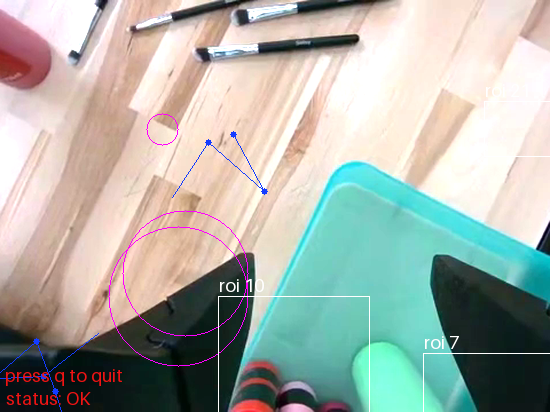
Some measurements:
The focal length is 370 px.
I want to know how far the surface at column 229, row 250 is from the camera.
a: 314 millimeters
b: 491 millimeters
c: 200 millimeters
a: 314 millimeters
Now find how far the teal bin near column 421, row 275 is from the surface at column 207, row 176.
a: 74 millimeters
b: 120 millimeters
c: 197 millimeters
c: 197 millimeters
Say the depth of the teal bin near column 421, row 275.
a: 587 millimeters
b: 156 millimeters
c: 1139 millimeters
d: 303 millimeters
d: 303 millimeters
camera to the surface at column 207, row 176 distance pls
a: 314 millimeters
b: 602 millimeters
a: 314 millimeters
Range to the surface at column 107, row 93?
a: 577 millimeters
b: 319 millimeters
b: 319 millimeters
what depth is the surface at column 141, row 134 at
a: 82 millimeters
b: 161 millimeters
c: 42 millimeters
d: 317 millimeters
d: 317 millimeters
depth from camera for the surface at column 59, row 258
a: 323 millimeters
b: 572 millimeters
a: 323 millimeters
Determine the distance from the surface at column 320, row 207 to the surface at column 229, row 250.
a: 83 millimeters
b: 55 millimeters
a: 83 millimeters
